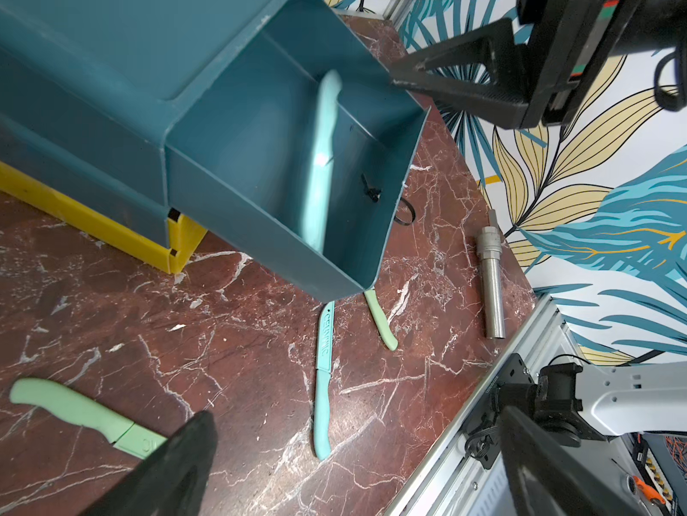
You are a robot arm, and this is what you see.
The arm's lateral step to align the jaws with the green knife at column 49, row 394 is 24.8cm to the left.
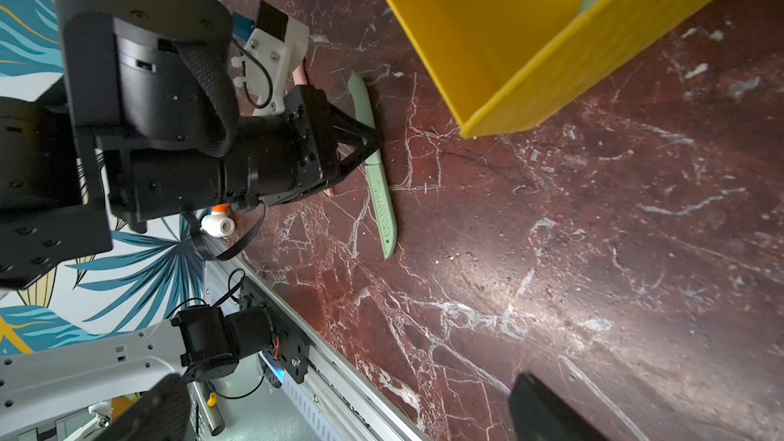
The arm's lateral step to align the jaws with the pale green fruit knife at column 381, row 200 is 3.3cm to the right.
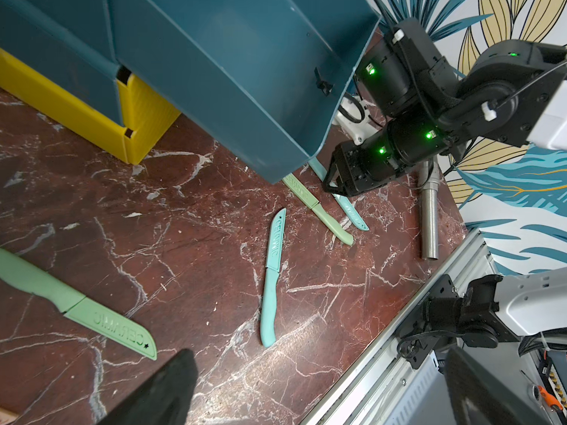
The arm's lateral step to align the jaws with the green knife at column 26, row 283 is 24.9cm to the left.
